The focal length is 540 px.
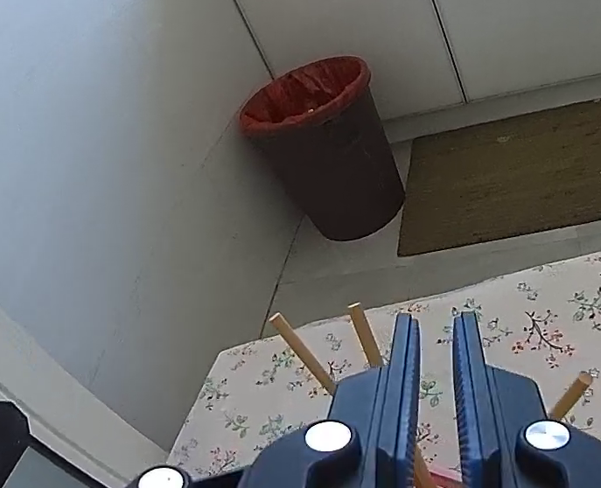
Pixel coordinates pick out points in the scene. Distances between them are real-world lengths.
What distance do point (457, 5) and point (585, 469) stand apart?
1.052m

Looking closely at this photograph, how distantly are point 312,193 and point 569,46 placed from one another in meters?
0.602

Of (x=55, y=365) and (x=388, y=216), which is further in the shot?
(x=388, y=216)

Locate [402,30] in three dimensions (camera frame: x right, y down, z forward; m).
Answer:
(0.196, -0.436, 1.025)

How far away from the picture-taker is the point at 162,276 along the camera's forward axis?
32.25 inches

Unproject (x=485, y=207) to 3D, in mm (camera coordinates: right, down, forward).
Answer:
(350, -68, 978)

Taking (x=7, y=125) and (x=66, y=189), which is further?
(x=66, y=189)

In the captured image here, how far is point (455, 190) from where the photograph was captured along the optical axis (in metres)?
1.055

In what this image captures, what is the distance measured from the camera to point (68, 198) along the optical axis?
0.676 meters

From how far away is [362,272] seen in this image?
3.337 feet

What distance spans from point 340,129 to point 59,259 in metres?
0.520

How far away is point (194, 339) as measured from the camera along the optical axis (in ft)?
2.820

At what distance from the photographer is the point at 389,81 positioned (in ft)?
3.687

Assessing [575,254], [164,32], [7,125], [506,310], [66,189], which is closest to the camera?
[506,310]

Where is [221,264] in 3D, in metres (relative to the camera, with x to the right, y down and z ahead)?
(-0.141, 0.037, 0.957)

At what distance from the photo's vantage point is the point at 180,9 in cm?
91.6

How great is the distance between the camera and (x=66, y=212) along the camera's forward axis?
0.670 metres

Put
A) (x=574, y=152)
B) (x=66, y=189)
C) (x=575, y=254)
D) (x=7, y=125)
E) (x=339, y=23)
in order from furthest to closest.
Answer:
(x=339, y=23)
(x=574, y=152)
(x=575, y=254)
(x=66, y=189)
(x=7, y=125)

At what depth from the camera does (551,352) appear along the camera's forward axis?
421mm

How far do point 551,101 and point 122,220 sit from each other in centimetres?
91.7

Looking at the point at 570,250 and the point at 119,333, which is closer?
the point at 119,333

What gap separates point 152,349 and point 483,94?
2.752 ft

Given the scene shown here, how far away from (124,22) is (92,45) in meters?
0.091
